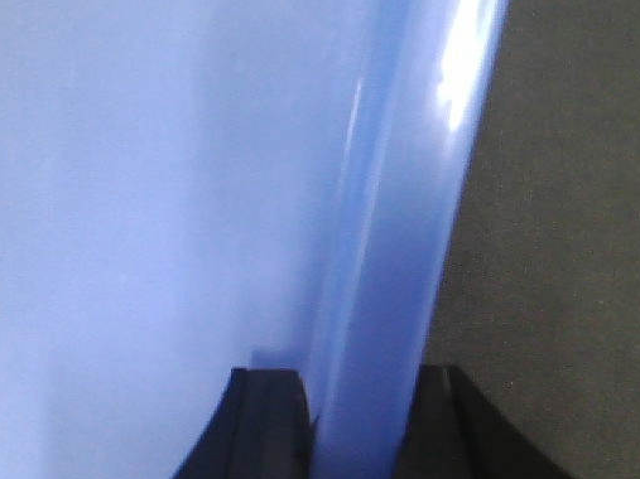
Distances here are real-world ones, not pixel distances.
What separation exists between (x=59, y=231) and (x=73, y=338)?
0.024 meters

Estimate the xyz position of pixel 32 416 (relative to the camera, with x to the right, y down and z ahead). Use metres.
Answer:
(-0.065, 0.040, 0.145)

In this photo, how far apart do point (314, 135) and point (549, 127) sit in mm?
238

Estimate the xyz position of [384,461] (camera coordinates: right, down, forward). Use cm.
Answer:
(0.9, 3.2, 9.0)

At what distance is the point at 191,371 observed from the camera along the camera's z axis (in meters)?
0.144

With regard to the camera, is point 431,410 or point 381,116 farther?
point 381,116

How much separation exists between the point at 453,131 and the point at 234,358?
7.7cm

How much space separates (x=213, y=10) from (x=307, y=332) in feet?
0.236

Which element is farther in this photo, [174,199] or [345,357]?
[174,199]

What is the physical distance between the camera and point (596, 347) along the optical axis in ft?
0.977

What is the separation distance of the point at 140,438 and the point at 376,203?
0.087 m

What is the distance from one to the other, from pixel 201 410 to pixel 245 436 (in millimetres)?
63

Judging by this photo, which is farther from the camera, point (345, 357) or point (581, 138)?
point (581, 138)

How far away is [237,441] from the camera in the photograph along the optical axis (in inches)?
3.40

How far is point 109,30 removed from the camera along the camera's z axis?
0.129 m

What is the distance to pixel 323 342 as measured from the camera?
5.52 inches

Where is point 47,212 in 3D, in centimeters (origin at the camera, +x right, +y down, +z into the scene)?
(-5.8, -0.6, 13.6)

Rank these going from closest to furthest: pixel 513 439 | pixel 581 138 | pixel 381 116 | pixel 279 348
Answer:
1. pixel 513 439
2. pixel 381 116
3. pixel 279 348
4. pixel 581 138

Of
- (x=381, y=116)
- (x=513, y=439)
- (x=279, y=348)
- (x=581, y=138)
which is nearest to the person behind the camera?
(x=513, y=439)

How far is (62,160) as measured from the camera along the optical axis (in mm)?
133

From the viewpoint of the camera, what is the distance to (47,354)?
0.465ft

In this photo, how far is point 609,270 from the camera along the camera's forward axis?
0.312 m

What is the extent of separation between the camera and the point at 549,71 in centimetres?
33.9
